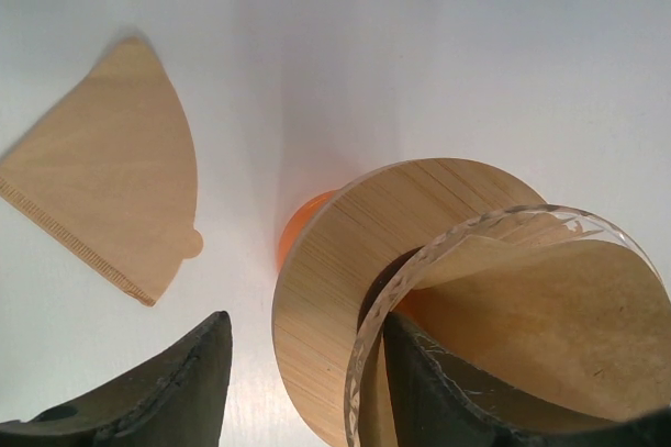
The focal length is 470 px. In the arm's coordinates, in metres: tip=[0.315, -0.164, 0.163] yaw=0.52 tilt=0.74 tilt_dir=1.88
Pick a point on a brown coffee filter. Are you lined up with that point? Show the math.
Brown coffee filter: at (547, 328)
Where the gripper would land, going straight down: (299, 310)
Gap right in the image ≈ 0.070 m
Gap up in the image ≈ -0.001 m
Image right, in the arm's axes = (cos(yaw), sin(yaw)) = (cos(0.52), sin(0.52)) = (0.868, 0.497)
Image up, in the arm's axes = (-sin(yaw), cos(yaw)) = (-0.497, 0.868)
Move = gap right * image right + gap up * image up = 0.070 * (0.868, 0.497) + (-0.001) * (-0.497, 0.868) = (0.061, 0.034) m
Goal = tip + move = (0.315, -0.164) + (0.061, 0.034) = (0.376, -0.130) m
Length of the move = sqrt(0.061^2 + 0.034^2) = 0.070 m
Lined up (within 0.02 m)? 0.070 >= 0.02, so no
